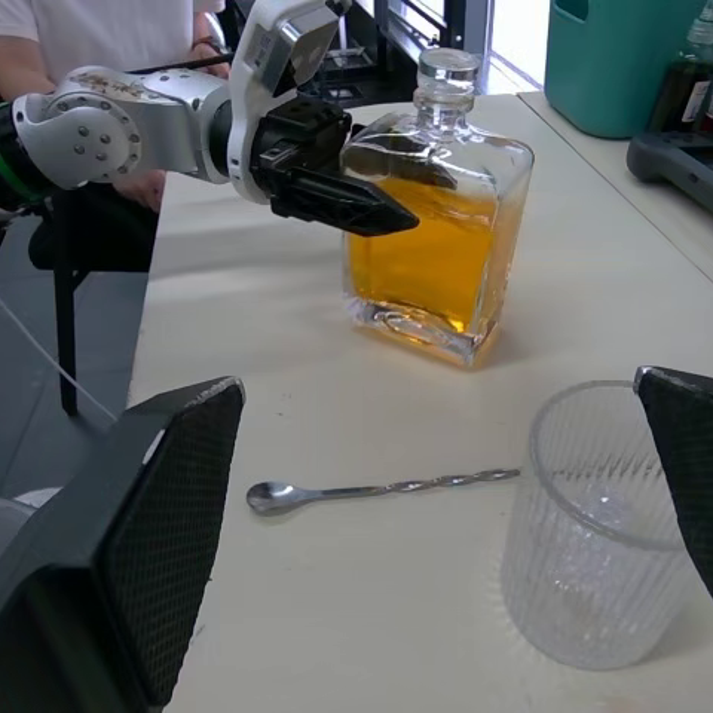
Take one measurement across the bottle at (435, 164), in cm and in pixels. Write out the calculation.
Real size ≈ 16.2 cm
Endpoints: (397, 339), (461, 50)
Apparent size = √((461 - 397)² + (339 - 50)²) = 296 px
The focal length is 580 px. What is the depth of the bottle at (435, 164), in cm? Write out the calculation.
Distance from the camera = focal length × real size / apparent size = 580 × 16.2 / 296 = 31.7 cm
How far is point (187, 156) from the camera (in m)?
0.347
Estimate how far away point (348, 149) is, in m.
0.308
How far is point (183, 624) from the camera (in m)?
0.075
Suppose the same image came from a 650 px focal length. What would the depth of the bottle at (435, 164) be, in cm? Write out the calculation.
Distance from the camera = focal length × real size / apparent size = 650 × 16.2 / 296 = 35.6 cm
